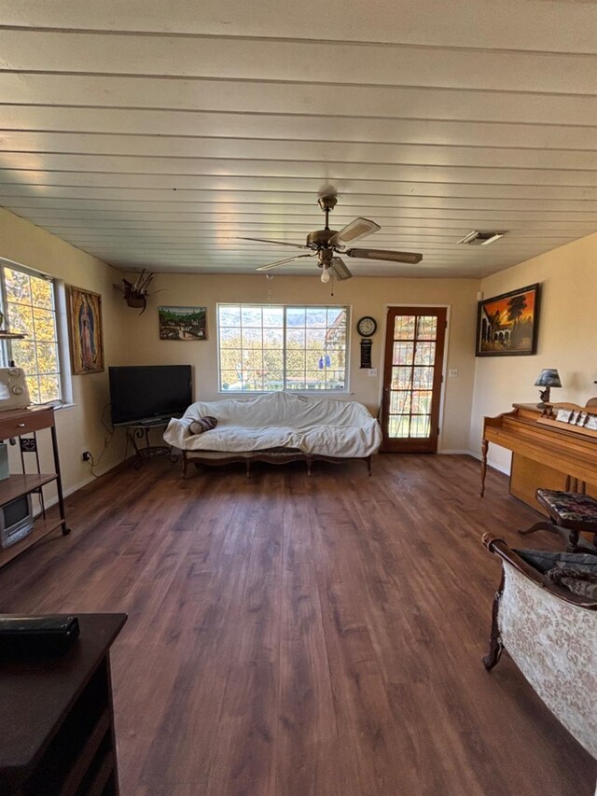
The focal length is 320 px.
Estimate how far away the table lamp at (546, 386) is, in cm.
293.9
